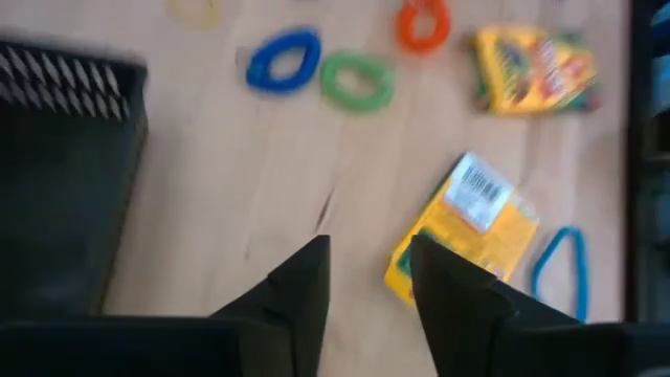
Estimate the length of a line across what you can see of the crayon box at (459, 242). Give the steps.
Real span ~ 7.3 cm
Opposite edges: (419, 214), (509, 279)
Span in pixels = sqrt((509 - 419)**2 + (279 - 214)**2) = 111 px
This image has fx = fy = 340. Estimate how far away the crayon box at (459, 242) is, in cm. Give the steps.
Depth = focal length * real span / span in pixels = 340 * 7.3 / 111 = 22.4 cm
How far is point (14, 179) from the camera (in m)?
0.186
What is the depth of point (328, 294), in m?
0.096
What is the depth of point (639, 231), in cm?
26.2
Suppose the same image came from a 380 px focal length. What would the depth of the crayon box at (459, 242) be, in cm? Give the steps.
Depth = focal length * real span / span in pixels = 380 * 7.3 / 111 = 25.0 cm
